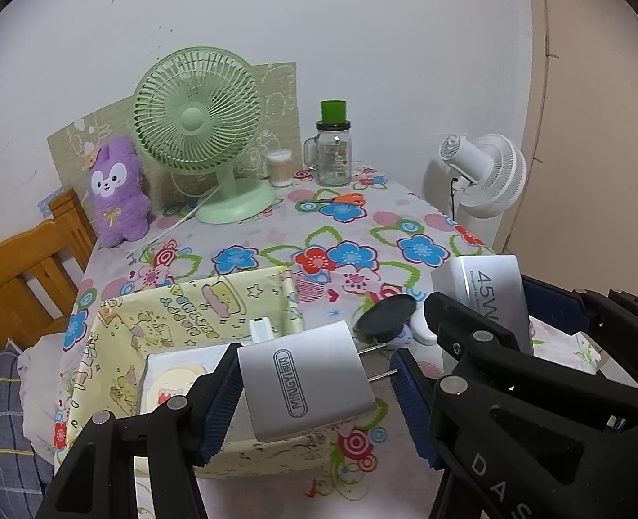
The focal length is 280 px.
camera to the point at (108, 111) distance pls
0.391 meters.
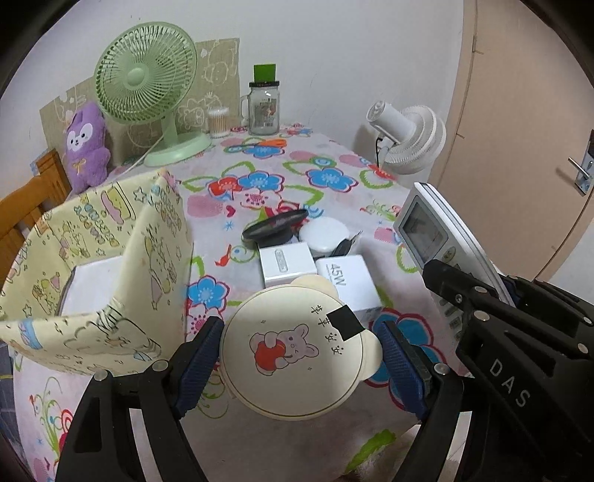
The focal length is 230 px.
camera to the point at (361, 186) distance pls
0.338 meters.
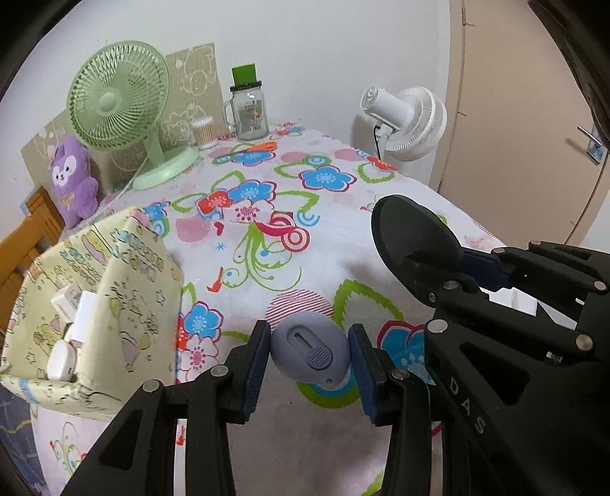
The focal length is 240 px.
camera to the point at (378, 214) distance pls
0.135 meters.
